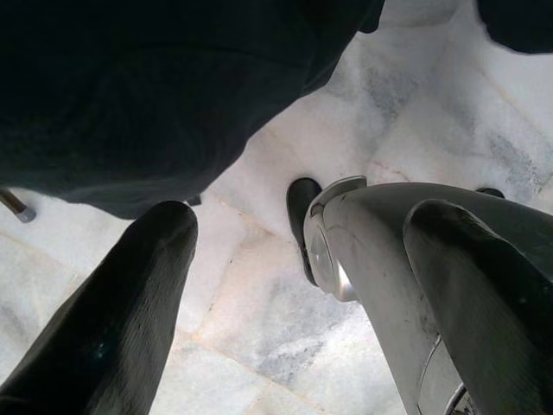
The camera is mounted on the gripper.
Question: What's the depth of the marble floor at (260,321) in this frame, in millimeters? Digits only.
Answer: 634

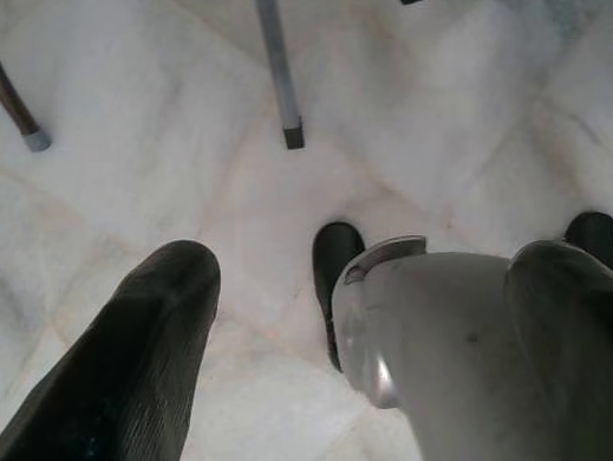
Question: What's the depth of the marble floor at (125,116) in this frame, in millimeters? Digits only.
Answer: 590

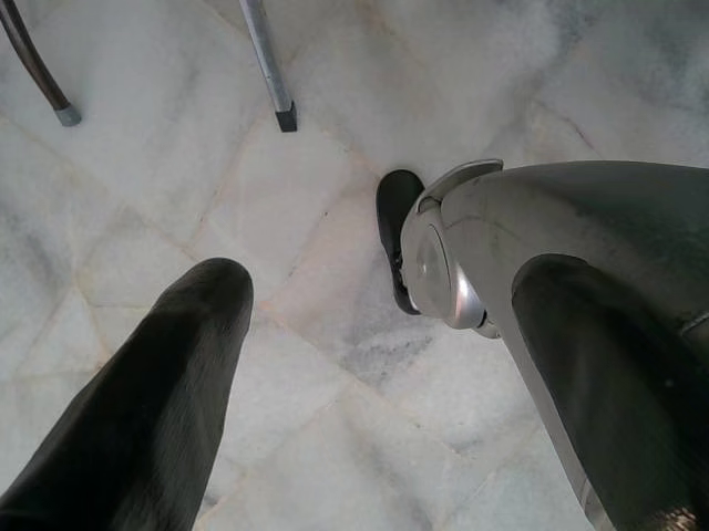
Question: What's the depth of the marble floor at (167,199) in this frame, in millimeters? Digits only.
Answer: 611

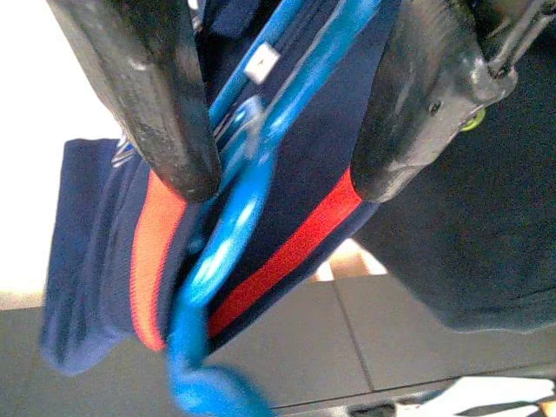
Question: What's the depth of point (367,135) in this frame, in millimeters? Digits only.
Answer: 86

